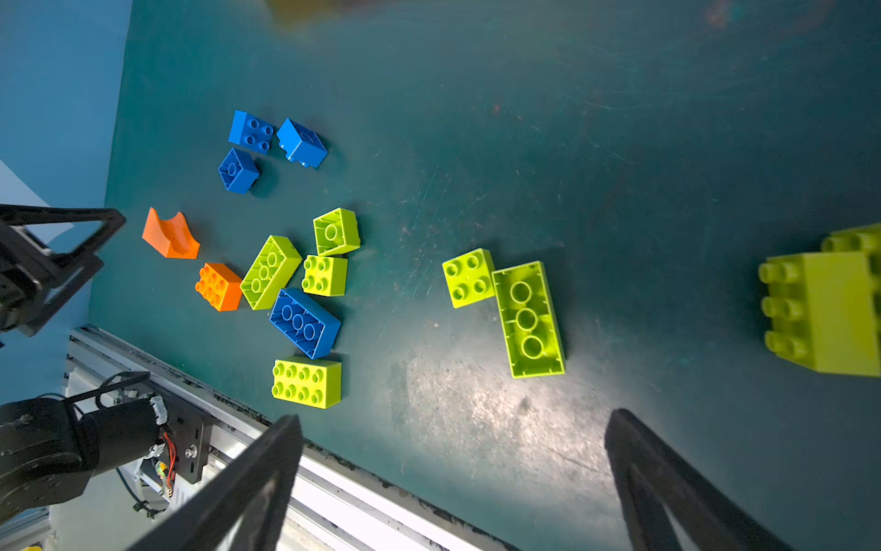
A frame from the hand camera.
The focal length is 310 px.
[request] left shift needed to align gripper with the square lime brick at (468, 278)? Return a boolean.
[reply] false
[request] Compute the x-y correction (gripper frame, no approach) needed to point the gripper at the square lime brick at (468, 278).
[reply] right 2.1 centimeters / down 2.3 centimeters
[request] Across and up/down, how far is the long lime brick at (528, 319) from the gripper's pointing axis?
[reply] right 5.8 centimeters / down 3.7 centimeters
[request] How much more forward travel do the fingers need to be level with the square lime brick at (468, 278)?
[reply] 12.4 centimeters
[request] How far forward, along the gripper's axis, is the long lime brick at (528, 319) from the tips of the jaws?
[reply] 9.9 centimeters
